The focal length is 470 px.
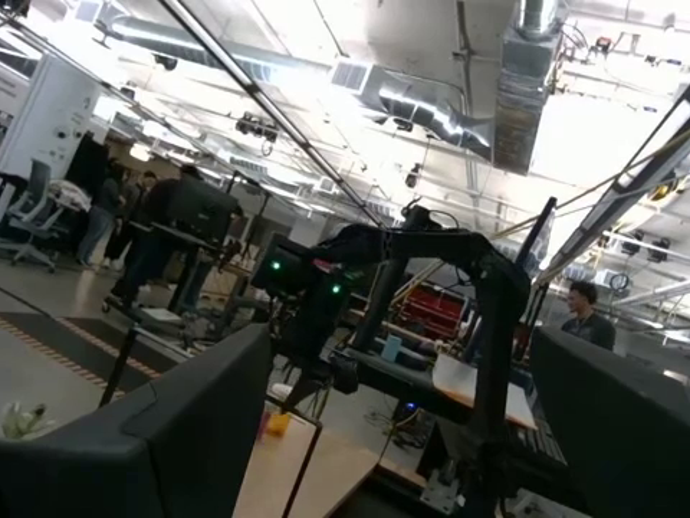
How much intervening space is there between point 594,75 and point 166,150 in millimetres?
3997

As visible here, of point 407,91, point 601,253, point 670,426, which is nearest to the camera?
point 670,426

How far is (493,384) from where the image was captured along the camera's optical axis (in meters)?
0.641

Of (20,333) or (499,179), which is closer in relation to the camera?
(20,333)

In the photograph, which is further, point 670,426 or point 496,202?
point 496,202

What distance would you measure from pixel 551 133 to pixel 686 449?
369.3cm

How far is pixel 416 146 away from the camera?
4387 mm

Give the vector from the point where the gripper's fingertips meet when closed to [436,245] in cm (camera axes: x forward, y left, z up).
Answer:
(55.0, -11.6, 3.9)

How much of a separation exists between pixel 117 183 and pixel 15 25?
1.397 metres

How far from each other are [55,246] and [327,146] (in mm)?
2616

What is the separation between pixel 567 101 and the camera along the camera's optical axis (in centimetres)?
295.9

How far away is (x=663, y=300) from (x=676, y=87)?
2.595 metres

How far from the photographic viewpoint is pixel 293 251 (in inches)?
24.46

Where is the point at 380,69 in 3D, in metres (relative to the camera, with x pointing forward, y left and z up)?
(3.344, -0.255, 1.357)

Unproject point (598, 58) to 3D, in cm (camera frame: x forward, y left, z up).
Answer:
(258.7, -144.2, 113.9)

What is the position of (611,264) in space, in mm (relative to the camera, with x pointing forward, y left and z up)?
(4453, -2614, -50)

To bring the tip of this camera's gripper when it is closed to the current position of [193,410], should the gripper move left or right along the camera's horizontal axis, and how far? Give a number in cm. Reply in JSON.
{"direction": "left", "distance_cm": 3.6}

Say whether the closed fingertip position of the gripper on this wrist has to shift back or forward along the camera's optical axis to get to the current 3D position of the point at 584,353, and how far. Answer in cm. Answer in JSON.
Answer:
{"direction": "back", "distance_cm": 2.3}

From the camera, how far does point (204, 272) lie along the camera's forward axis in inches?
146.78

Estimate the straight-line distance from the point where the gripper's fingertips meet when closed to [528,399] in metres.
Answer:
0.702

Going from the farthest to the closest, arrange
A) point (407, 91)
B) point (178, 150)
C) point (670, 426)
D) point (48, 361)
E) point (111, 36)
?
point (178, 150) > point (111, 36) > point (407, 91) > point (48, 361) > point (670, 426)

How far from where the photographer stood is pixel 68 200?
12.783ft

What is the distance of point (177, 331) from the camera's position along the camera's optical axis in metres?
3.505

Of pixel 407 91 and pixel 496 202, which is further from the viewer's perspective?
pixel 496 202

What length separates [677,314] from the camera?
439.4cm

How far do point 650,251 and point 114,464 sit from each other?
201.29 inches

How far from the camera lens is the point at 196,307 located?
12.338 ft
